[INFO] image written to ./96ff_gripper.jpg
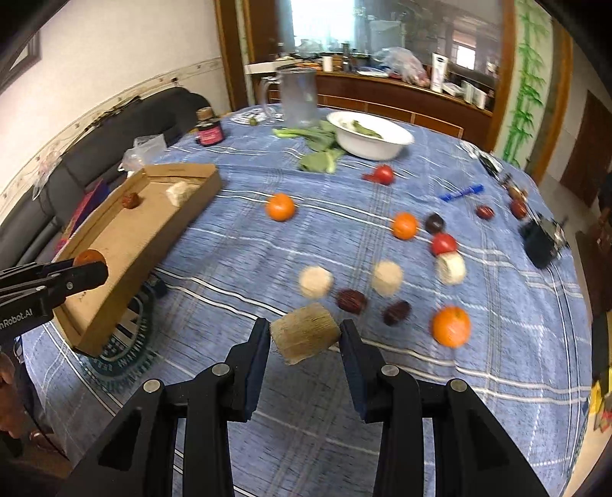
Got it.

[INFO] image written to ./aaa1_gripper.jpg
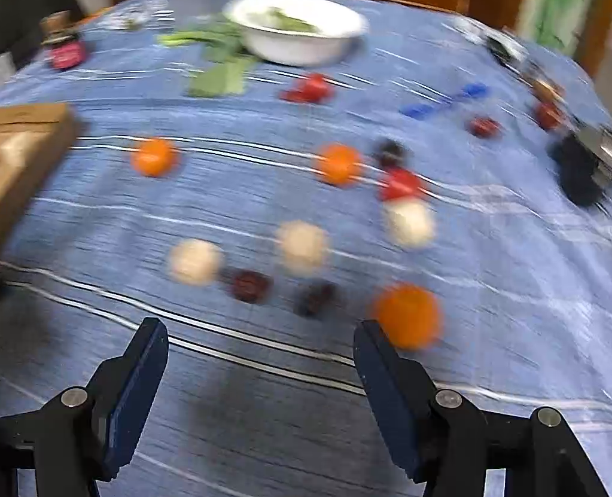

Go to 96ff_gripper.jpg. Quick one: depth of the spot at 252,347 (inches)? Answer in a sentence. By my estimate, the spot at 252,347 is 3.5 inches from the camera.
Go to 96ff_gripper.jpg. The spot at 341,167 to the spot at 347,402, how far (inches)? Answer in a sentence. The spot at 347,402 lies at a distance from the spot at 341,167 of about 12.9 inches.
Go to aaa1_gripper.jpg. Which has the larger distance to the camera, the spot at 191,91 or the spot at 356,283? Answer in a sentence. As for the spot at 191,91 and the spot at 356,283, the farther away is the spot at 191,91.
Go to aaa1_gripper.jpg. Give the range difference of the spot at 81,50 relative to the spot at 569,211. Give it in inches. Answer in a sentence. The depth offset of the spot at 81,50 relative to the spot at 569,211 is 5.9 inches.
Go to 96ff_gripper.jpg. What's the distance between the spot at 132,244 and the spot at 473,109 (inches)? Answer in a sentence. Measured point to point, the spot at 132,244 and the spot at 473,109 are 41.2 inches apart.
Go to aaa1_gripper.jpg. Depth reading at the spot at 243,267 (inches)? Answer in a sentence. The distance between the lens and the spot at 243,267 is 9.1 inches.
